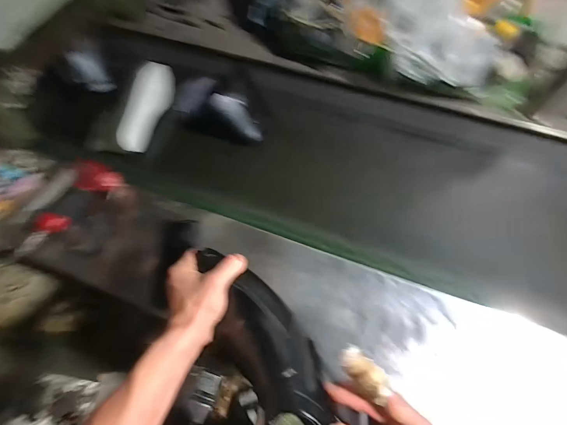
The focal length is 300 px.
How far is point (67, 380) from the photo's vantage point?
652mm

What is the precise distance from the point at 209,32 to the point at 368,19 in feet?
1.56

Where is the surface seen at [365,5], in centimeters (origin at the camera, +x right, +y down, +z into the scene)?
(18.2, -45.9, 66.0)

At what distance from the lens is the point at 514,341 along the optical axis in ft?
1.74

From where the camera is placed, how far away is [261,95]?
0.73 meters

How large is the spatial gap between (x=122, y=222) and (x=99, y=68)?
484 mm

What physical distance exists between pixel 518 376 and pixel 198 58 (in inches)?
42.59

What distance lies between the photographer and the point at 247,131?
71.4 centimetres

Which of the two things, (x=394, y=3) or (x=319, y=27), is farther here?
(x=319, y=27)

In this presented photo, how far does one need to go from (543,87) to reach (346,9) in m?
0.48

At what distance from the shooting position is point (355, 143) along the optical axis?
0.74m

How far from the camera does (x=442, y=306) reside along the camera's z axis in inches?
21.42

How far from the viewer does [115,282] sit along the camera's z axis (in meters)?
0.56

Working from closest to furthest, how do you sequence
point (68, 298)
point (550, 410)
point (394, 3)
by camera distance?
1. point (550, 410)
2. point (394, 3)
3. point (68, 298)

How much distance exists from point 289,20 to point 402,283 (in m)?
0.65

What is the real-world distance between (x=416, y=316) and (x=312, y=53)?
25.25 inches

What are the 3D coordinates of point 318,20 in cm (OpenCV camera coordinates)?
(8.3, -45.1, 69.7)

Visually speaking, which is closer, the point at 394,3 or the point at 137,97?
the point at 394,3

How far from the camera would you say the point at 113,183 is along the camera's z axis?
63.9cm

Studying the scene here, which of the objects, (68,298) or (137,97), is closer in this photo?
(137,97)

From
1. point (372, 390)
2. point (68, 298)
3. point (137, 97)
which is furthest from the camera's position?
point (68, 298)

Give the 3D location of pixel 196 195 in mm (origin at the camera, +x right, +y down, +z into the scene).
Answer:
(-202, -38, 687)

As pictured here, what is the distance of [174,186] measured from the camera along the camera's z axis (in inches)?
26.45
